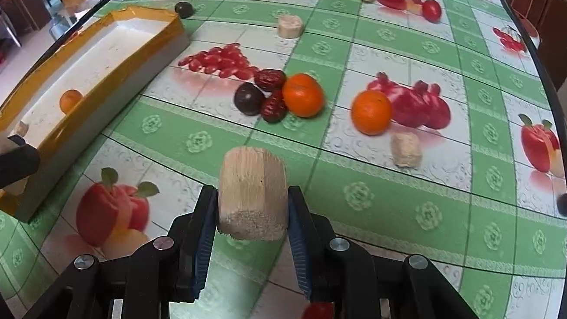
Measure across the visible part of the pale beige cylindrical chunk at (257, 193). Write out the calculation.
Real size ≈ 2.9 cm
Edge pixels: (217, 192), (288, 194)
Apparent size = sqrt((288 - 217)^2 + (194 - 192)^2) = 71 px
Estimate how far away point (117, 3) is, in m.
0.463
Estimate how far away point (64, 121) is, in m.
0.200
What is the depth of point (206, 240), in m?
0.089
